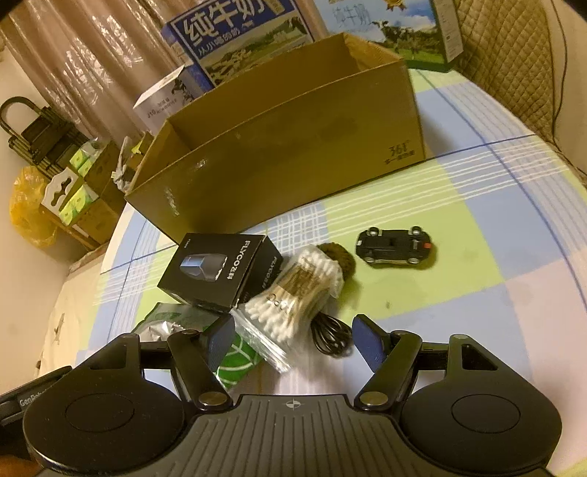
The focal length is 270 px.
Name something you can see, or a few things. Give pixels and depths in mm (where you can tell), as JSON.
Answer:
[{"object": "crumpled silver foil bag", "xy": [165, 326], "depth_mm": 241}, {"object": "black toy car", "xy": [394, 247], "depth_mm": 221}, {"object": "open cardboard box", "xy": [293, 146], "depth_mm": 255}, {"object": "quilted chair", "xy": [520, 55]}, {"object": "yellow bag", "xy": [29, 205]}, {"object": "coiled black cable", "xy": [330, 334]}]

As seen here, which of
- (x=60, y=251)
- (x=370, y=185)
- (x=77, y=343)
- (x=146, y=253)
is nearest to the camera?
(x=370, y=185)

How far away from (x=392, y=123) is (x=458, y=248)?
13.9 centimetres

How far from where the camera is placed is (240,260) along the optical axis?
10.04 inches

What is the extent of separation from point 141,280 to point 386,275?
0.364 m

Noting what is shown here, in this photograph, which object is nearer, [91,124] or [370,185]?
[370,185]

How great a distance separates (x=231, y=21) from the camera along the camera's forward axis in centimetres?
32.2

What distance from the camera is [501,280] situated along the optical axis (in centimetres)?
17.9

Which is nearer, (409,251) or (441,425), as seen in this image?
(441,425)

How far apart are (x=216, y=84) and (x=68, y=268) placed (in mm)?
1695

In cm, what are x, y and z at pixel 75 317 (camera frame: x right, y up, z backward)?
(-106.8, -31.1, -100.8)

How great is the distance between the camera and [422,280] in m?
0.214

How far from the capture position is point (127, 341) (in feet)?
0.252

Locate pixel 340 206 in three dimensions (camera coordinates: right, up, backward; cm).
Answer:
(5.3, 5.3, -30.1)

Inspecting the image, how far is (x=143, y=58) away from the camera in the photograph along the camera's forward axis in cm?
109.6

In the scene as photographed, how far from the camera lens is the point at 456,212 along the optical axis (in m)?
0.233

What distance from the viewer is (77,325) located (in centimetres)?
95.8

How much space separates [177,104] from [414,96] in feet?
1.421
